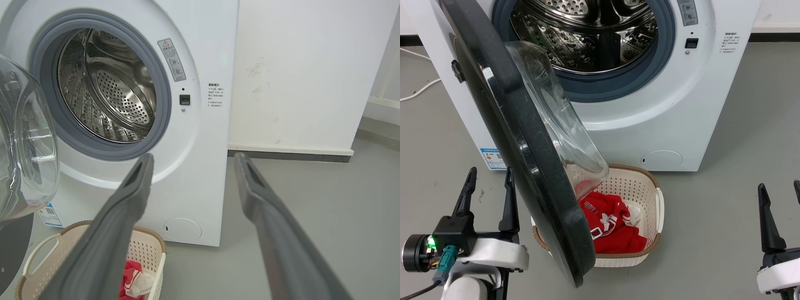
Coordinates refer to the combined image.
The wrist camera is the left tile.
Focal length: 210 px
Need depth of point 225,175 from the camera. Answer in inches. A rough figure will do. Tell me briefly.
I'd estimate 20 inches.

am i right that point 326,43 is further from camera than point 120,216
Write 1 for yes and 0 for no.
1

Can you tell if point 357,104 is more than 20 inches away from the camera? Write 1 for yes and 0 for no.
1

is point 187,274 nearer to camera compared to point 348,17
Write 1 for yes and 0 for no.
1

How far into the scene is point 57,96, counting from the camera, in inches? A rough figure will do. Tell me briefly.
Its depth is about 20 inches.

